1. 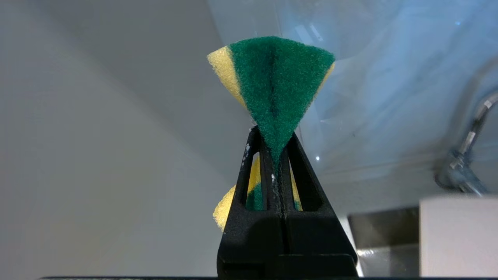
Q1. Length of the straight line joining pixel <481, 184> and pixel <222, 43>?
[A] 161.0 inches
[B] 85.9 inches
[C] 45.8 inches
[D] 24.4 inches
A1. D

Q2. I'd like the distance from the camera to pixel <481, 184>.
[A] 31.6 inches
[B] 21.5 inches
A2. B

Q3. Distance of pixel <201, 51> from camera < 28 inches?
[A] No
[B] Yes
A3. B

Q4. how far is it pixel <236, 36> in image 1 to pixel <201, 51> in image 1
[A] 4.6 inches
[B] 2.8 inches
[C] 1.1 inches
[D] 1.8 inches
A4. B

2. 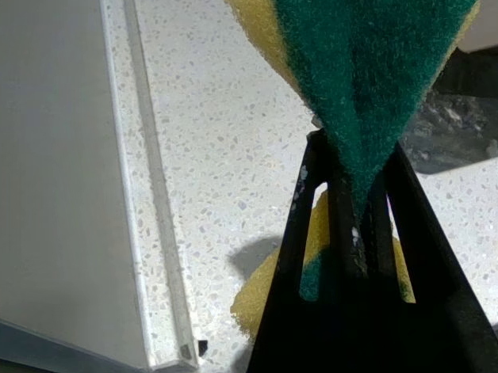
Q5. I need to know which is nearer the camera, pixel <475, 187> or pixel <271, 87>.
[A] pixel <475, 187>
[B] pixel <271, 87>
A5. A

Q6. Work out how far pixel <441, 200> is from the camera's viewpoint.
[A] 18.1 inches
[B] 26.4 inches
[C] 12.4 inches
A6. C

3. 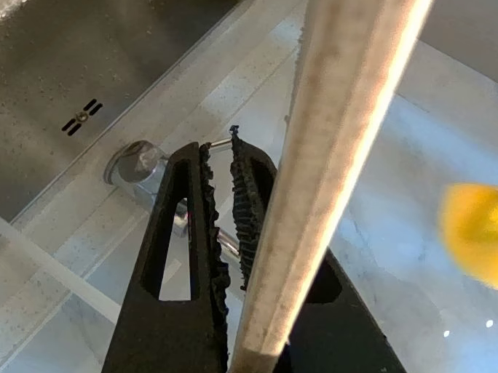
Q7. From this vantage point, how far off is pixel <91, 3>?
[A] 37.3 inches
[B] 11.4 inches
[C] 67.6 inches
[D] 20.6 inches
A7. D

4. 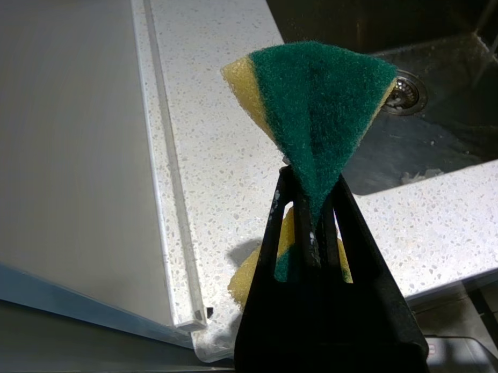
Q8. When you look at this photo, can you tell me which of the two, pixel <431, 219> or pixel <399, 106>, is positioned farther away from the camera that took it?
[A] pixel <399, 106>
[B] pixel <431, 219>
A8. A

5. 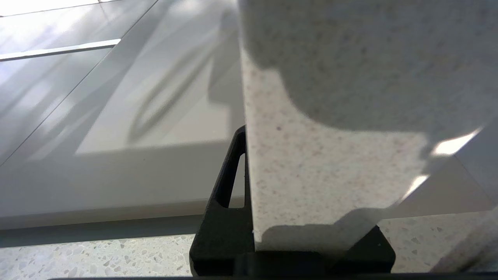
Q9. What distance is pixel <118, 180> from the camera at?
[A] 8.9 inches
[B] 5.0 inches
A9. A

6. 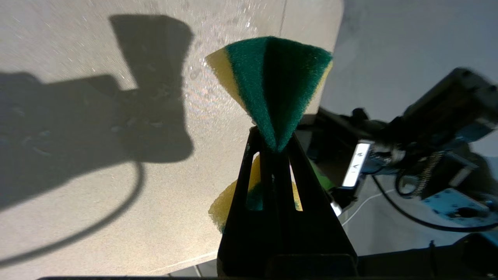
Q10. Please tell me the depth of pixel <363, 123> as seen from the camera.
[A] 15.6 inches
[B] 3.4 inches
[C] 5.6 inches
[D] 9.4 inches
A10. D

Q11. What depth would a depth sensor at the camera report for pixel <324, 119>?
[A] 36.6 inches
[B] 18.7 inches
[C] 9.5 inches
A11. C

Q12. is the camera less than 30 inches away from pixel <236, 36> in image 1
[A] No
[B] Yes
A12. B

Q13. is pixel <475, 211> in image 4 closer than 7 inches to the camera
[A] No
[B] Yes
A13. A

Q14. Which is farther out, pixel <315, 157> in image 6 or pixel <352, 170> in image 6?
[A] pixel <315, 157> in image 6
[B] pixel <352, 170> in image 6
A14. A

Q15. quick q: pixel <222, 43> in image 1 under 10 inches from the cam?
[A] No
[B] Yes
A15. A

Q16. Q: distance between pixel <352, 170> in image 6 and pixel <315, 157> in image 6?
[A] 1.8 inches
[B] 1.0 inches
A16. A

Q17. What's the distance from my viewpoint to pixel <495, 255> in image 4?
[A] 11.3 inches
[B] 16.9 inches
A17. A

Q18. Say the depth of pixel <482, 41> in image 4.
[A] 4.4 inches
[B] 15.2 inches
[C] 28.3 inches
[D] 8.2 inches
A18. C

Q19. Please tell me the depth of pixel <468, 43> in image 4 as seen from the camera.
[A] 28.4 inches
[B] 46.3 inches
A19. A

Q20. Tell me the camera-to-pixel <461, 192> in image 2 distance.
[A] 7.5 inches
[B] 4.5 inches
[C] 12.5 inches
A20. C

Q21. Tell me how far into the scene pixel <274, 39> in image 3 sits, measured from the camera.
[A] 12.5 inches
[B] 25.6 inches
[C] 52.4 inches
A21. B

